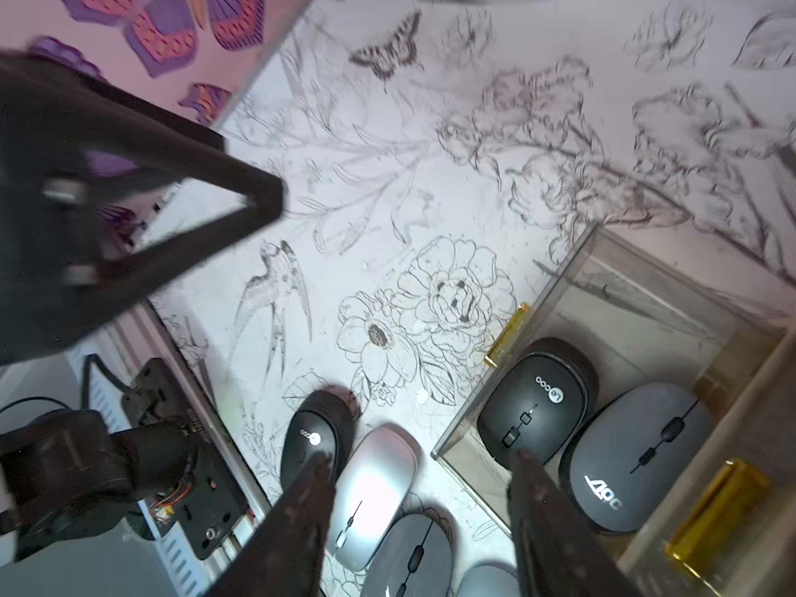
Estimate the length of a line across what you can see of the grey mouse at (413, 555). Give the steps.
Physical size ≈ 6.2 cm
Endpoints: (374, 555), (451, 555)
Size in pixels = 451 - 374 = 77 px
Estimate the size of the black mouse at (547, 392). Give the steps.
Physical size ≈ 9.7 cm
Endpoints: (495, 460), (580, 352)
Size in pixels = √((580 - 495)² + (460 - 352)²) = 137 px
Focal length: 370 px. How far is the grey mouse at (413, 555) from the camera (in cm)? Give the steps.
Distance from the camera = focal length · physical size / size in pixels = 370 · 6.2 / 77 = 29.8 cm
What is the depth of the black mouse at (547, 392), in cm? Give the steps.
Distance from the camera = focal length · physical size / size in pixels = 370 · 9.7 / 137 = 26.2 cm
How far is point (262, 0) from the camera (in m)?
0.484
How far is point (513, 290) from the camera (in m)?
0.319
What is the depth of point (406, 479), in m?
0.306
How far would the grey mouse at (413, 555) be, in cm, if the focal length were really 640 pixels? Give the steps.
Distance from the camera = focal length · physical size / size in pixels = 640 · 6.2 / 77 = 51.5 cm
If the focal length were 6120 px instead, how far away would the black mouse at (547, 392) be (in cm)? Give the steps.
Distance from the camera = focal length · physical size / size in pixels = 6120 · 9.7 / 137 = 433.3 cm
